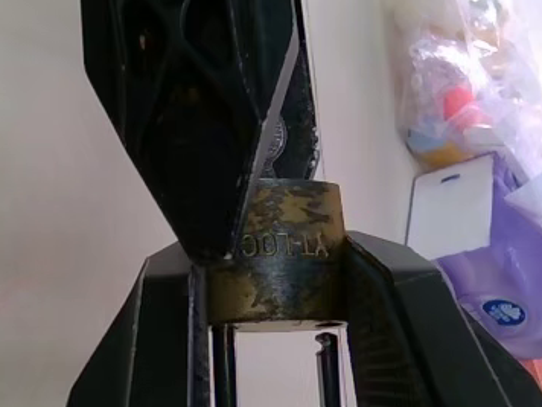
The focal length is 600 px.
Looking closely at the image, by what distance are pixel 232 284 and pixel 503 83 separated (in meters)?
0.439

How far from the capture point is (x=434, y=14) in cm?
47.0

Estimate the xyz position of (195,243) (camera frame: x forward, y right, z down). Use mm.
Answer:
(87, -11, 6)

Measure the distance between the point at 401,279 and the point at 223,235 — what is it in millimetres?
26

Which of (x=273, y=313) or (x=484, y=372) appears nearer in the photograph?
(x=484, y=372)

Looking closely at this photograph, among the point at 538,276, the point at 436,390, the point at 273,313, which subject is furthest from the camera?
the point at 538,276

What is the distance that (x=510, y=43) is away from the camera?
511 mm

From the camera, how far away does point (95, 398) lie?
0.061 meters

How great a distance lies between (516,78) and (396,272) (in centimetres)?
46.5

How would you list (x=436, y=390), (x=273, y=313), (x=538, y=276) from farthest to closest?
(x=538, y=276), (x=273, y=313), (x=436, y=390)

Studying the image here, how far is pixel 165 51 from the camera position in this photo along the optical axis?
0.076 m

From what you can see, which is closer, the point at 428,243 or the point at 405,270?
the point at 405,270

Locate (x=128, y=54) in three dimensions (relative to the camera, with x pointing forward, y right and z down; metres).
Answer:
(0.076, -0.018, -0.019)

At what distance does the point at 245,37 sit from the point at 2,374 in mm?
131

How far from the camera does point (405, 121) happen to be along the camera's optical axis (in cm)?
44.1

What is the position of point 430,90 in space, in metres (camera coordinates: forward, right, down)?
(0.432, 0.107, -0.077)

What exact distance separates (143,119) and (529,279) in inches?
13.77

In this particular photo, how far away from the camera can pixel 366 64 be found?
0.446 metres

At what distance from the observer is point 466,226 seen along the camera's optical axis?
381mm

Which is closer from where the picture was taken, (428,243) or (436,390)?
(436,390)

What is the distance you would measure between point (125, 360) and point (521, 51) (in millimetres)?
523

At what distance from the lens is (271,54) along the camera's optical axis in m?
0.079

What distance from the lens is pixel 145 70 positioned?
0.077 meters
